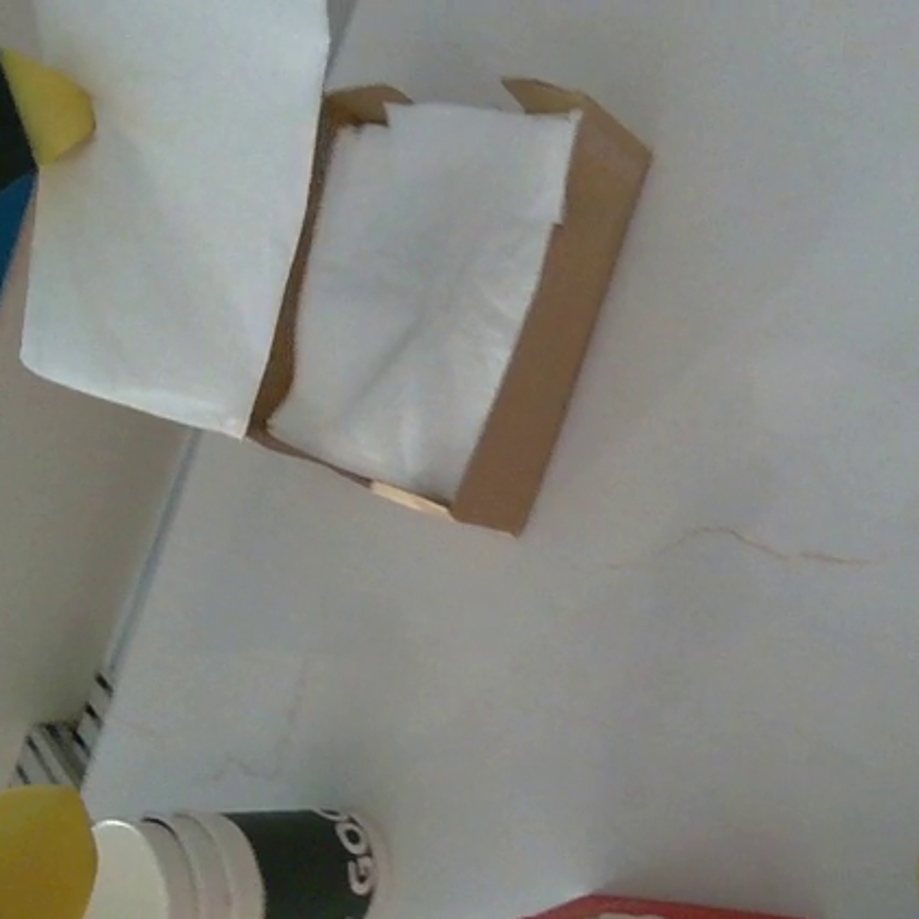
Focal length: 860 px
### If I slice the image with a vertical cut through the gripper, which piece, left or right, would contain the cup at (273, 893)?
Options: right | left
left

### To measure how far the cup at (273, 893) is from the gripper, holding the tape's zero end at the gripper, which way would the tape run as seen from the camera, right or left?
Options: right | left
left

